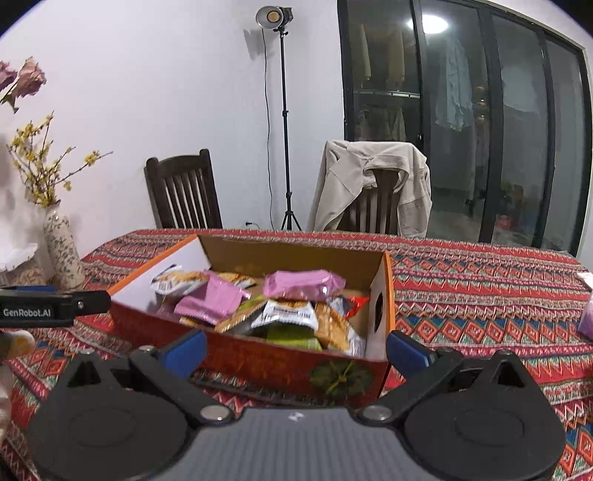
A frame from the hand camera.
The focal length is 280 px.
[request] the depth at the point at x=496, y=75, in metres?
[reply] Around 1.23 m.
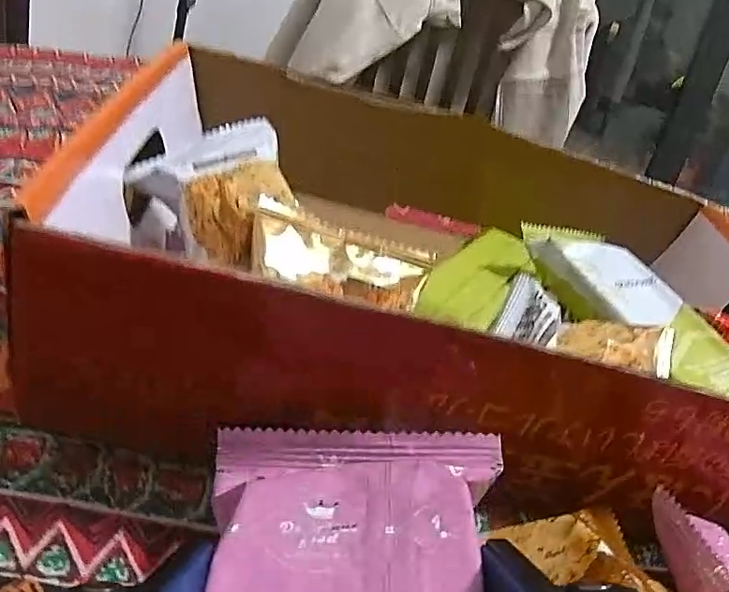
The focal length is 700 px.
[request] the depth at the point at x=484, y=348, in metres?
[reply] Around 0.18 m.
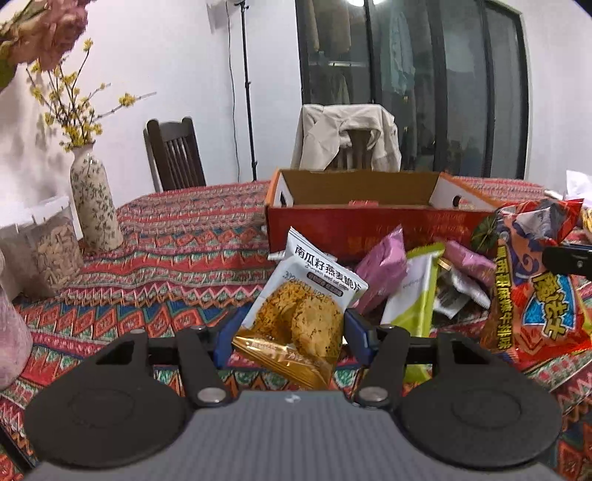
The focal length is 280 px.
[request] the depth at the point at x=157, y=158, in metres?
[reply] Around 0.79 m.
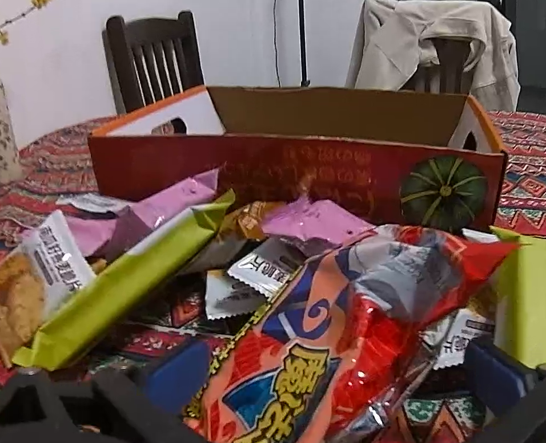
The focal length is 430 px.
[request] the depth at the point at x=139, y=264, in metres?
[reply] Around 0.21 m.
